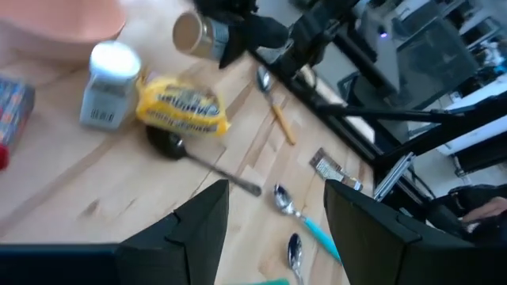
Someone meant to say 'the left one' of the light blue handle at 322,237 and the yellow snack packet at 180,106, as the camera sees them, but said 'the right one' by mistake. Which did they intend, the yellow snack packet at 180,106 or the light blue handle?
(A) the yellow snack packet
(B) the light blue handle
A
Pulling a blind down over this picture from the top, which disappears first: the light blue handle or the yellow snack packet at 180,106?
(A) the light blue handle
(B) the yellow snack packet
B
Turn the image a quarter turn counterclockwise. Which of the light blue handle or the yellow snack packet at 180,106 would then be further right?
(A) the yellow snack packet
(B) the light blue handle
B
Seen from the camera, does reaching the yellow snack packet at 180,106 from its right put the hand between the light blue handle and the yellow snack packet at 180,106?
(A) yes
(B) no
A
